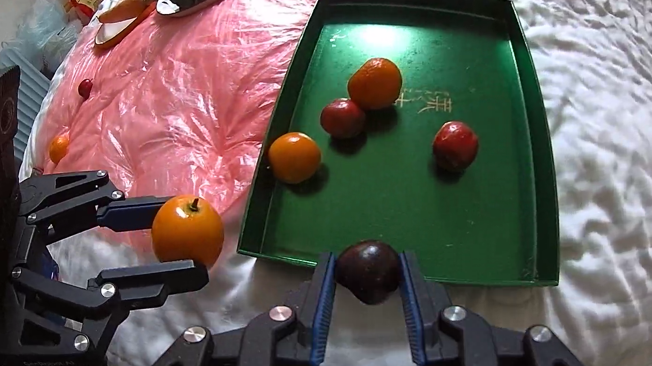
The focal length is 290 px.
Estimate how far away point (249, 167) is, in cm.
21.2
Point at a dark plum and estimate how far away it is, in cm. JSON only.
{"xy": [369, 271], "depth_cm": 10.7}
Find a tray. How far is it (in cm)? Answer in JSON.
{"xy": [539, 114], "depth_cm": 20.4}
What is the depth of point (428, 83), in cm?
24.8
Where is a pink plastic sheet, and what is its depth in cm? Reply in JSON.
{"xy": [178, 95], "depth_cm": 24.6}
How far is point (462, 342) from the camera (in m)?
0.066
